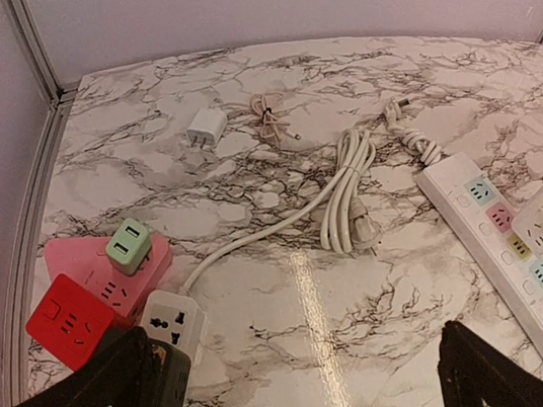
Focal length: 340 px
Shifting the gripper to the camera's right: is that moving closer to the plug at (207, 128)? -> no
Suppose the picture is rotated 180 degrees. Which side of the gripper would the plug then be on, right or left? -> right
